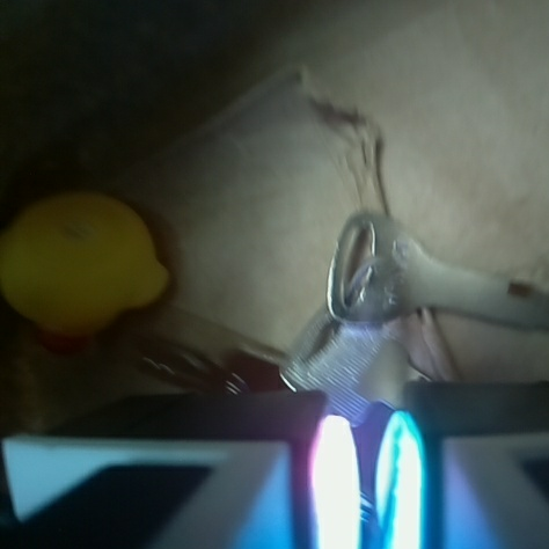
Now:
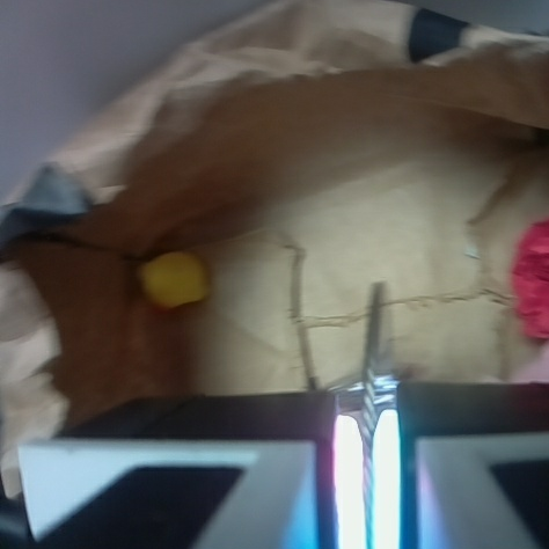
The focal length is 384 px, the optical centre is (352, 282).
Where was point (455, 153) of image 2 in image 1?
out of view
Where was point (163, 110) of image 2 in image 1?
out of view
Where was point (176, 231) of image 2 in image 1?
[69, 151]
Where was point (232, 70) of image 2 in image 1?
out of view
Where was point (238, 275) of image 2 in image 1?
[232, 222]
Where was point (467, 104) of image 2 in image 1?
out of view
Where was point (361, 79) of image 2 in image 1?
out of view
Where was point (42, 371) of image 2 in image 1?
out of view
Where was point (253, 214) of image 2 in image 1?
[239, 75]
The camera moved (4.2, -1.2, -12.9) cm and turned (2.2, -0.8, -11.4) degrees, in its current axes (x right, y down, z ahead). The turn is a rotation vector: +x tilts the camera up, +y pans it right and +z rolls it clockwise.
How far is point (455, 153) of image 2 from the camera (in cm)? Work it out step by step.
Match in image 1: out of view, so can't triangulate
Depth ≈ 20.6 cm
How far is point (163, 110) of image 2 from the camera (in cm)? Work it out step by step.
Match in image 1: out of view, so can't triangulate
Depth ≈ 12.7 cm
